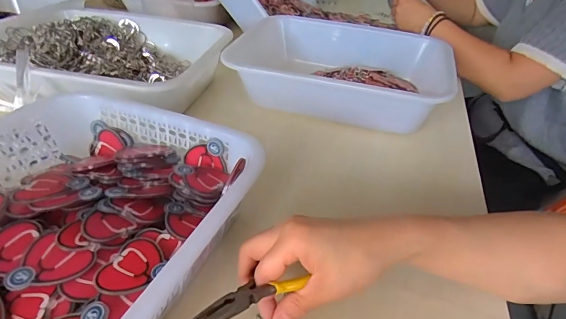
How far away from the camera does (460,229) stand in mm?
280

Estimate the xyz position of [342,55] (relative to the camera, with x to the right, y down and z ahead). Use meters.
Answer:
(0.110, -0.190, 0.644)

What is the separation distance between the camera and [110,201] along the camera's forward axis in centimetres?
33.7

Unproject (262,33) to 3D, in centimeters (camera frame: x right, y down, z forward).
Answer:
(-3.5, -22.7, 65.1)

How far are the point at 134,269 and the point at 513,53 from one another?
65.3 centimetres

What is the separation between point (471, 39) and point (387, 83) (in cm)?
20.2

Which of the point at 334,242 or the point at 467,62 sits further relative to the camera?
the point at 467,62

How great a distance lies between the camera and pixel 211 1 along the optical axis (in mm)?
744

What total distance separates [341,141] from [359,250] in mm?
281

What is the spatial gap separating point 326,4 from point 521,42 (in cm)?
59.7

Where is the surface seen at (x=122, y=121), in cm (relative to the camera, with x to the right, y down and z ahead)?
(-17.7, -4.2, 41.4)

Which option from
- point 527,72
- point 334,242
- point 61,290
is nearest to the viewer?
point 334,242

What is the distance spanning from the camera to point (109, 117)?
418 mm

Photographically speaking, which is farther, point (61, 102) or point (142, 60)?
point (142, 60)

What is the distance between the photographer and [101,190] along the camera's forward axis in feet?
1.131

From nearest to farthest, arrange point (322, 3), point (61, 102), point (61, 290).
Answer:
point (61, 290) → point (61, 102) → point (322, 3)

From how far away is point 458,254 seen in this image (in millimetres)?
275

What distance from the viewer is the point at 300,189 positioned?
534 millimetres

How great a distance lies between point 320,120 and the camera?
0.524 meters

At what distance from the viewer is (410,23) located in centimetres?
75.0

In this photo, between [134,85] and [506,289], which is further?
[134,85]

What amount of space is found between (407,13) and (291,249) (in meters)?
0.668

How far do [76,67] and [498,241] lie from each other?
0.595 metres
